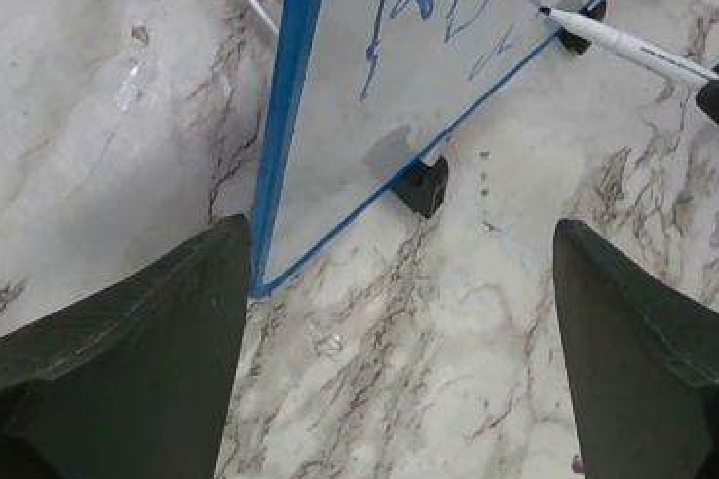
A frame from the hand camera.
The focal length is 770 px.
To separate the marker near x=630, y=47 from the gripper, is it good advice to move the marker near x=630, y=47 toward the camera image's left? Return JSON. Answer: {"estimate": "no"}
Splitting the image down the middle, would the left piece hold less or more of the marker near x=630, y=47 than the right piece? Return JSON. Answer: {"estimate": "less"}
